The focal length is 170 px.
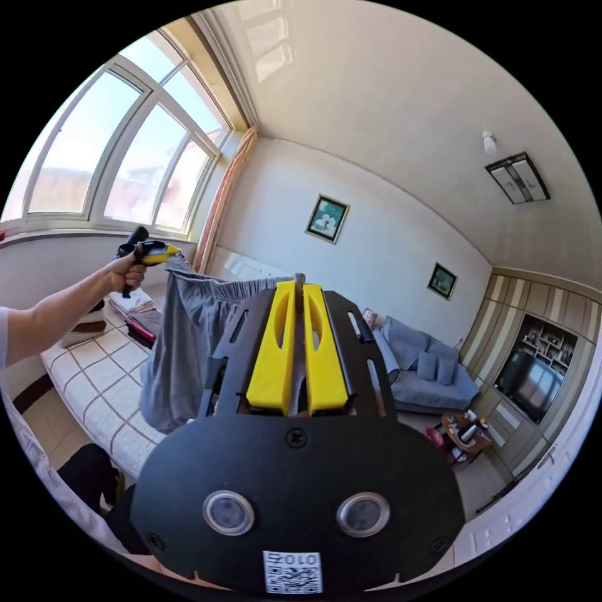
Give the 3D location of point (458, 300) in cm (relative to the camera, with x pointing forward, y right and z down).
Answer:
(227.4, 267.8, -14.0)

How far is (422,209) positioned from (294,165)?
1990mm

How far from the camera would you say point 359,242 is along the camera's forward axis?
219.6 centimetres

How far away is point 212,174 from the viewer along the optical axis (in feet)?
5.97

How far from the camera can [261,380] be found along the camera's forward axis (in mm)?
65

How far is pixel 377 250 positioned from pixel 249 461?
255.2cm

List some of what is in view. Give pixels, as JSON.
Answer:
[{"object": "blue sofa", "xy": [426, 376]}, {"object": "small table", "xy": [479, 444]}, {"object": "gray shorts", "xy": [182, 351]}]

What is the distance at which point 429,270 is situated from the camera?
7.257ft

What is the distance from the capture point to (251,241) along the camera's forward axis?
2.23 meters

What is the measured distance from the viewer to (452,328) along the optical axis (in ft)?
7.75

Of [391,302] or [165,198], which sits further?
[391,302]

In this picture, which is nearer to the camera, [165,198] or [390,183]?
[165,198]

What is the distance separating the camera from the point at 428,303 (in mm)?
2308

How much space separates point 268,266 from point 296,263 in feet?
1.23

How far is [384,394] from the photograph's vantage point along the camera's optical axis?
0.199 feet

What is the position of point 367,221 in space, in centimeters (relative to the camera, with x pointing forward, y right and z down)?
(213.0, 90.1, -119.2)

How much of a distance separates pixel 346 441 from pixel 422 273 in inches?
113.48

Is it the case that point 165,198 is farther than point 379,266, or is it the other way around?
point 379,266
